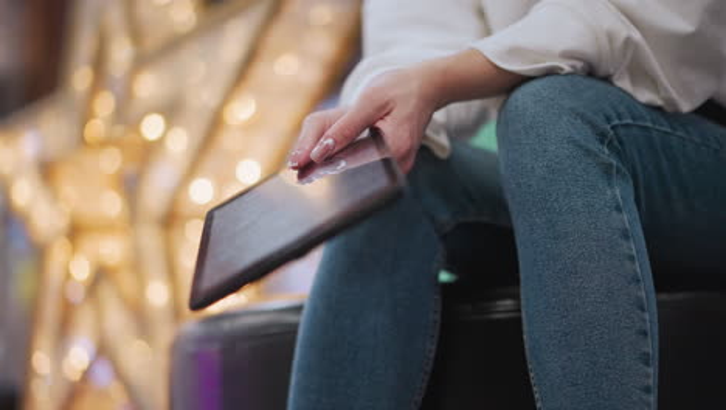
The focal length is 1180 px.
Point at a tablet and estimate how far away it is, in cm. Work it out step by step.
Position in the image: (290, 216)
Edge pixels: (193, 280), (390, 157)
Size in pixels = √((390 − 193)² + (280 − 157)²) = 232 px
Real size ≈ 20.0 cm
Depth = focal length × real size ÷ size in pixels = 1180 × 20.0 ÷ 232 = 101.7 cm
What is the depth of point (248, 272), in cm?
99.2
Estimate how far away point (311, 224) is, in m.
0.970
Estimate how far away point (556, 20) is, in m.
1.187
